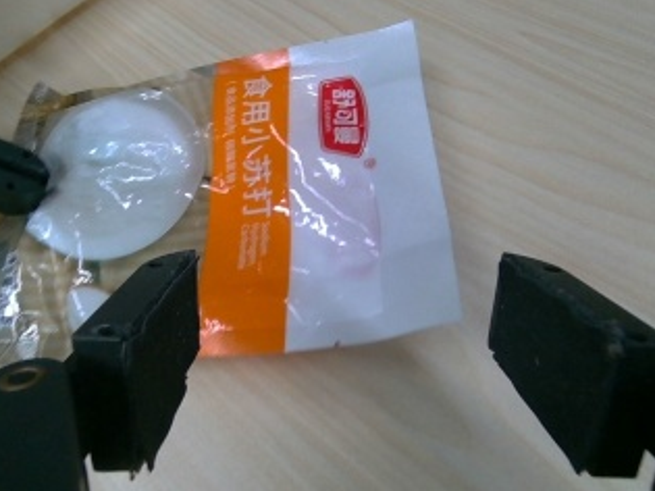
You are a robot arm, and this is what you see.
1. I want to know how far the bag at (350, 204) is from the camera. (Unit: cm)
Around 18.3 cm.
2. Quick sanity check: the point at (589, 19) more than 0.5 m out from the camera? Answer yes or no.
No.
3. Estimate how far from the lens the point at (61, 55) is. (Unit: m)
Around 0.268 m.
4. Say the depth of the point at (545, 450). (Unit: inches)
Around 6.3 in.
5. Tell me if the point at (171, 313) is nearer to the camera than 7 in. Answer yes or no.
Yes.
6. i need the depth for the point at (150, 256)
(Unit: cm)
Around 18.8 cm.
